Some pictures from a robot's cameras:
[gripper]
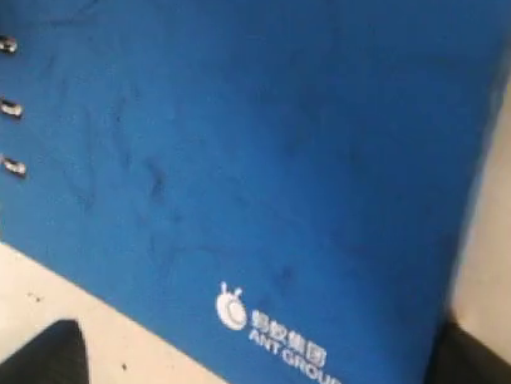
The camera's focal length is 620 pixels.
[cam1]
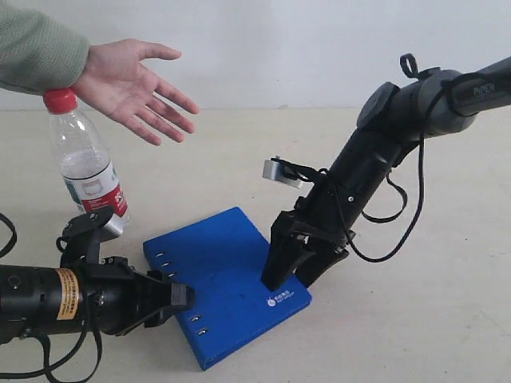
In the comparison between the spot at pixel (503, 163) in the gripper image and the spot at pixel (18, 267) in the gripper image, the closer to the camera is the spot at pixel (503, 163) in the gripper image.
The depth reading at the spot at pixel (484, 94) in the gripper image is 9 centimeters.
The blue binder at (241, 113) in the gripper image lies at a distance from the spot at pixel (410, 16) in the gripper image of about 4 centimeters.
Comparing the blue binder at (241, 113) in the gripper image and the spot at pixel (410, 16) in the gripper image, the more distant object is the blue binder at (241, 113) in the gripper image.
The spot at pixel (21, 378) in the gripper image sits 9 centimeters from the camera.
